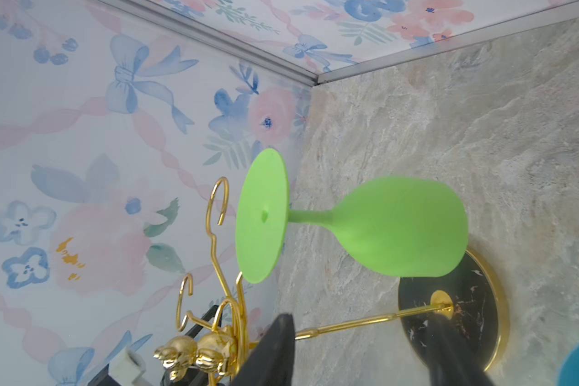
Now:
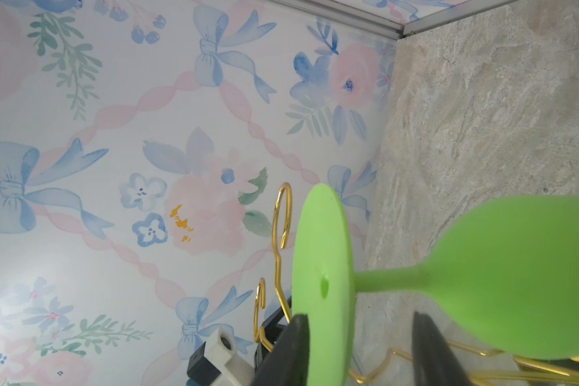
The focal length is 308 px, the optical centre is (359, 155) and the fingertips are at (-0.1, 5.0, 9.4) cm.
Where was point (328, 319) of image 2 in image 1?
[267, 232]
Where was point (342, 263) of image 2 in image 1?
[281, 199]
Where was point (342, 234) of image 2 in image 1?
[282, 179]
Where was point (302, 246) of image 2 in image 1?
[246, 200]
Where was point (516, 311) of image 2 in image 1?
[383, 235]
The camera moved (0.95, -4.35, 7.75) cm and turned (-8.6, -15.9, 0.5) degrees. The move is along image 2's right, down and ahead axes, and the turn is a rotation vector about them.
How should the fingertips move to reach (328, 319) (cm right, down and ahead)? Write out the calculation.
In image 1: (267, 232)
Lens distortion: small
Without the rotation = (267, 232) rotated by (8.6, 15.9, -0.5) degrees = (357, 182)
Parallax in y = 182 − 319 = -137 px
Pixels from centre = 182 − 155 = 27 px
Depth = (focal length × move down − pixels from centre × move ahead) ÷ parallax = (308 × (-4.35) − 27 × 7.75) ÷ (-137) = (-1339.8 − 209.25) ÷ (-137) = -1549.05 ÷ (-137) = 11.3 cm
Right of the camera ≈ -1.1 cm
Down from the camera ≈ 5.6 cm
From the fingertips = (right, down, depth) − fingertips = (-1.1, 5.6, 11.3) − (-0.1, 5.0, 9.4) = (-1.0, 0.6, 1.9) cm
Between the fingers? maybe
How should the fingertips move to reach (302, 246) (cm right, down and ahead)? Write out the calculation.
In image 1: (246, 200)
Lens distortion: small
Without the rotation = (246, 200) rotated by (8.6, 15.9, -0.5) degrees = (337, 152)
Parallax in y = 152 − 246 = -94 px
Pixels from centre = 152 − 155 = -3 px
Depth = (focal length × move down − pixels from centre × move ahead) ÷ parallax = (308 × (-4.35) − (-3) × 7.75) ÷ (-94) = (-1339.8 − (-23.25)) ÷ (-94) = -1316.55 ÷ (-94) = 14.0 cm
Right of the camera ≈ -2.6 cm
Down from the camera ≈ 3.9 cm
From the fingertips = (right, down, depth) − fingertips = (-2.6, 3.9, 14.0) − (-0.1, 5.0, 9.4) = (-2.5, -1.1, 4.6) cm
Between the fingers? no
